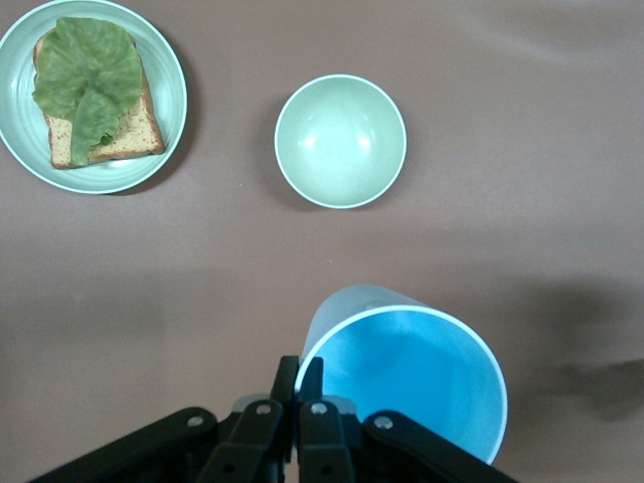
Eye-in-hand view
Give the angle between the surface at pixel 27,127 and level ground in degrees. 24 degrees
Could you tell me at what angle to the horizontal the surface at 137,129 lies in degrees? 1 degree
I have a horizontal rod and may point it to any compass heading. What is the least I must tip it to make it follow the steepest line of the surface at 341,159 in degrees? 3 degrees
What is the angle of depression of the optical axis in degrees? 84 degrees
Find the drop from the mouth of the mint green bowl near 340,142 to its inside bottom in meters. 0.044 metres
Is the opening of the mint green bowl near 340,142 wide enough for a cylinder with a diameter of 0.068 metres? yes
